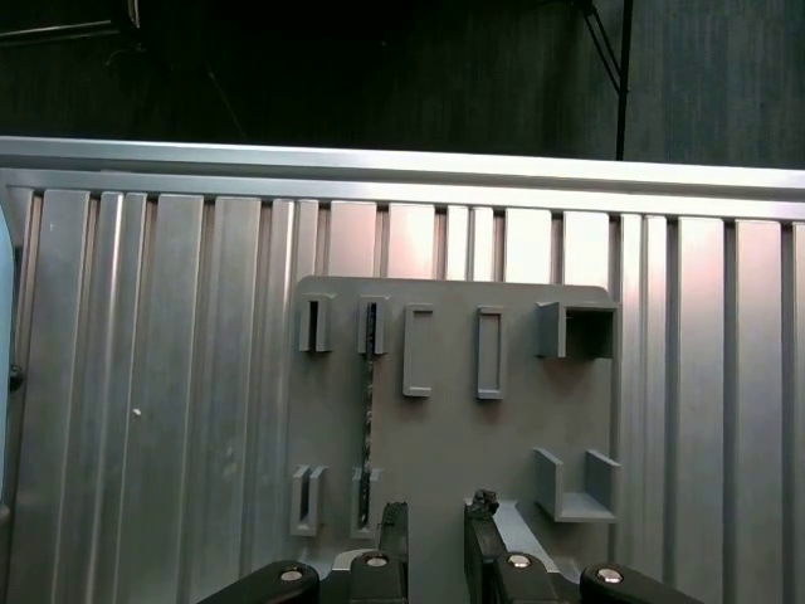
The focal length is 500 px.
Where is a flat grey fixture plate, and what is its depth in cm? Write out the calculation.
Location: (502, 442)
Edge pixels: (289, 436), (609, 448)
Size in pixels = √((609 − 289)² + (448 − 436)²) = 320 px
Physical size ≈ 20.8 cm
Depth = focal length × physical size / size in pixels = 500 × 20.8 / 320 = 32.5 cm
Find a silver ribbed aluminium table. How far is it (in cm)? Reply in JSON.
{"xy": [165, 378], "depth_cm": 33.0}
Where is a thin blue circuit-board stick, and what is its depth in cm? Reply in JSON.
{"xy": [367, 428], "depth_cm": 31.6}
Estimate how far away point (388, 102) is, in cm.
120.6
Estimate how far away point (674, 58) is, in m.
1.218
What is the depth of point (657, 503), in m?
0.324
